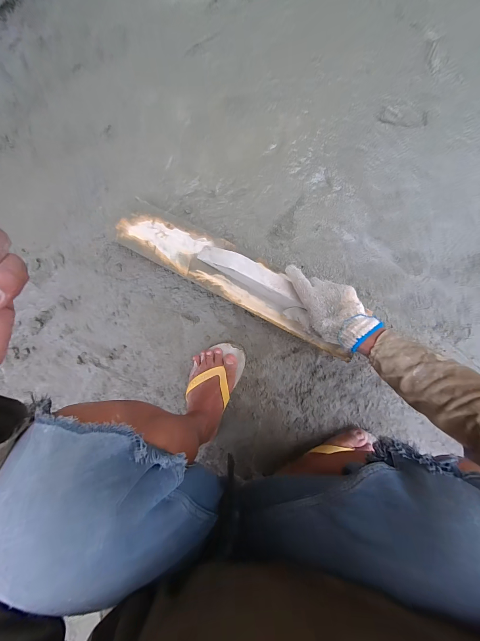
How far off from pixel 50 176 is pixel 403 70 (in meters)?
0.82

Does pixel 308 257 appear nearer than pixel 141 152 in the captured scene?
Yes

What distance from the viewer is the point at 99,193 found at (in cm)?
64.2

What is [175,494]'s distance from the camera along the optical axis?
9.53 inches

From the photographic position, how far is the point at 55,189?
661 millimetres

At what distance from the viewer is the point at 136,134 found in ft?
2.04

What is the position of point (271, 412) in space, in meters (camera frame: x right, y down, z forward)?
(0.071, 0.210, 0.597)

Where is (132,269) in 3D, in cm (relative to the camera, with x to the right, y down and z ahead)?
(-26.0, -12.4, 63.0)

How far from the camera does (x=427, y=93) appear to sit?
1.711 ft

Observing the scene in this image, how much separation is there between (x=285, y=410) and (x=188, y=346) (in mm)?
269

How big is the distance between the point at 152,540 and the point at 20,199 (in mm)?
835

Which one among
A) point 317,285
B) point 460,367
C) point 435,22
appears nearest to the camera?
point 460,367

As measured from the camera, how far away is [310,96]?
55.6 cm

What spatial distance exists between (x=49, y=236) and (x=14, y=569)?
0.72 m

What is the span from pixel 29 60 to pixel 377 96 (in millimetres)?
837

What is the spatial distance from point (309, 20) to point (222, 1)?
19.8cm

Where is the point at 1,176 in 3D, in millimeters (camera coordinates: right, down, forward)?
(-621, -374, 677)

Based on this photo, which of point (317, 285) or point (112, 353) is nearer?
point (317, 285)

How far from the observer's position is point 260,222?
1.899ft

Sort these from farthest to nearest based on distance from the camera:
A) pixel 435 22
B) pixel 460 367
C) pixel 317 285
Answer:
pixel 435 22 > pixel 317 285 > pixel 460 367

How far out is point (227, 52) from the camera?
23.67 inches

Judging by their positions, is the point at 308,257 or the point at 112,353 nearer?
the point at 308,257

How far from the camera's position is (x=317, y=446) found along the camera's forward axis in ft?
1.85
